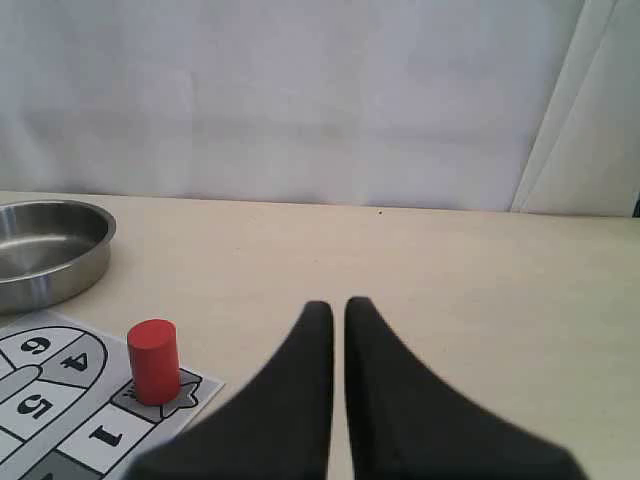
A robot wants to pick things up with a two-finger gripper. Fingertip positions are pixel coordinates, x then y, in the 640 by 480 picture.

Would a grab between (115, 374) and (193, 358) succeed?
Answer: Yes

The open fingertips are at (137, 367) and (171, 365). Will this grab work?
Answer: No

